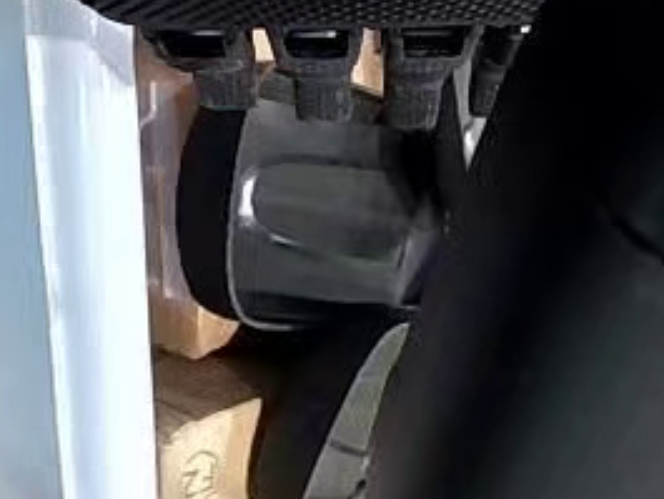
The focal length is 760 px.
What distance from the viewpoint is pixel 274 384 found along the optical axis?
0.41 metres

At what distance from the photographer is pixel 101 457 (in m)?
0.29

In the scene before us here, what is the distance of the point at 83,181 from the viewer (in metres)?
0.26

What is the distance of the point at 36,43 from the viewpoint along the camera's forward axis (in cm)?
24.7

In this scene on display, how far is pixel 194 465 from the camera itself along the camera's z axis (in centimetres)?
39.4

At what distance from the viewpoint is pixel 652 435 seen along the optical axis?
0.06 m

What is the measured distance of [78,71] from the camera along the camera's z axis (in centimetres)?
24.3

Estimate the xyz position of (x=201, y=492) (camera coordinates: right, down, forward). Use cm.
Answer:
(-6.4, 12.1, 40.4)

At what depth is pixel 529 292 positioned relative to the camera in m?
0.07

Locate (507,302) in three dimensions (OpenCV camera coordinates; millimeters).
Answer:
(16, 5, 68)

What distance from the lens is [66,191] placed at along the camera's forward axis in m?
0.26

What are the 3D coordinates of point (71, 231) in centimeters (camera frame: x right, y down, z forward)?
(-8.7, -0.6, 26.3)
